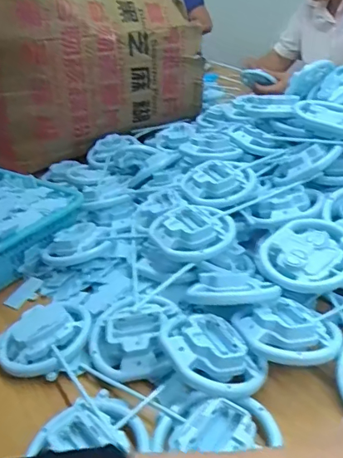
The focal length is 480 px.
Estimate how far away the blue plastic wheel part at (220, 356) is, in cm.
46.1
